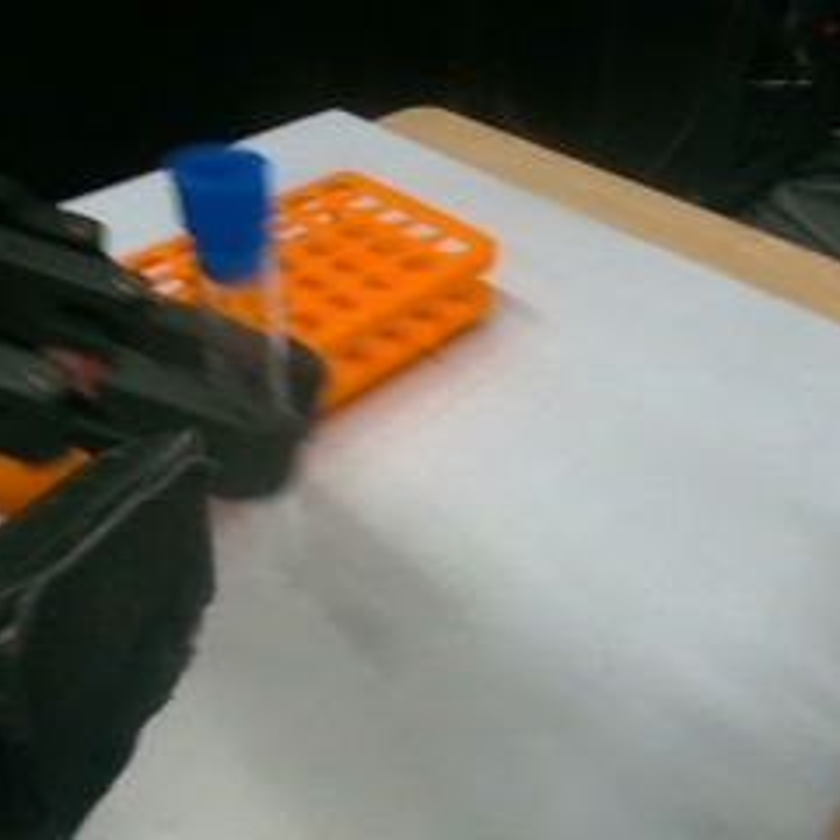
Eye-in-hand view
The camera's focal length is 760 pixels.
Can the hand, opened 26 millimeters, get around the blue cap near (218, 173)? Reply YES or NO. YES
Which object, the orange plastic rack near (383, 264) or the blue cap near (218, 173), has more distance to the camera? The orange plastic rack lies farther out.
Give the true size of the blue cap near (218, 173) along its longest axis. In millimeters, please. Maybe 22 millimeters.
